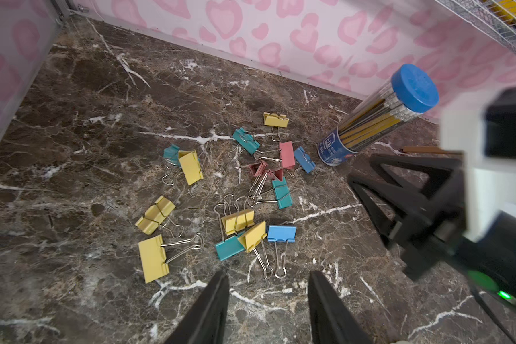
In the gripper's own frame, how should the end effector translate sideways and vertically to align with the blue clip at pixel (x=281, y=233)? right by 0.8 in, down by 5.9 in
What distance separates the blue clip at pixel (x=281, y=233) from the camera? about 13.0 in
